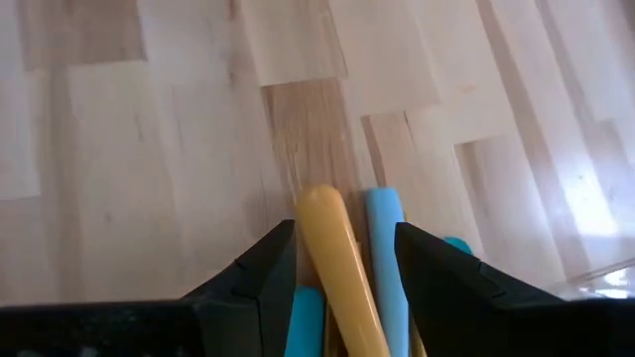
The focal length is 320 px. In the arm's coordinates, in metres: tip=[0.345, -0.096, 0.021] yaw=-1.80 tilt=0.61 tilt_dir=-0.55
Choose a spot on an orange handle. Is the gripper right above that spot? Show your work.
Orange handle: at (322, 216)
Spot straight below the gripper: (342, 234)
Offset right in the picture ≈ -0.008 m
Offset up in the picture ≈ 0.006 m
Picture right, in the arm's axes = (cos(yaw), sin(yaw)) = (cos(-1.80), sin(-1.80)) = (-0.227, -0.974)
Picture up, in the arm's axes = (-sin(yaw), cos(yaw)) = (0.974, -0.227)
Move = offset right * picture right + offset up * picture up = -0.008 * (-0.227, -0.974) + 0.006 * (0.974, -0.227) = (0.008, 0.006) m
Target = tip + move = (0.345, -0.096) + (0.008, 0.006) = (0.353, -0.090) m
Distance to move = sqrt(0.008^2 + 0.006^2) = 0.010 m
Lined up (within 0.02 m)? 0.010 < 0.02, so yes
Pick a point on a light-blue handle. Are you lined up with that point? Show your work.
Light-blue handle: at (384, 209)
Spot straight below the gripper: (342, 234)
Offset right in the picture ≈ 0.022 m
Offset up in the picture ≈ 0.011 m
Picture right, in the arm's axes = (cos(yaw), sin(yaw)) = (cos(-1.80), sin(-1.80)) = (-0.227, -0.974)
Picture up, in the arm's axes = (-sin(yaw), cos(yaw)) = (0.974, -0.227)
Move = offset right * picture right + offset up * picture up = 0.022 * (-0.227, -0.974) + 0.011 * (0.974, -0.227) = (0.006, -0.024) m
Target = tip + move = (0.345, -0.096) + (0.006, -0.024) = (0.351, -0.120) m
Distance to move = sqrt(0.006^2 + (-0.024)^2) = 0.025 m
Lined up (within 0.02 m)? 0.025 >= 0.02, so no
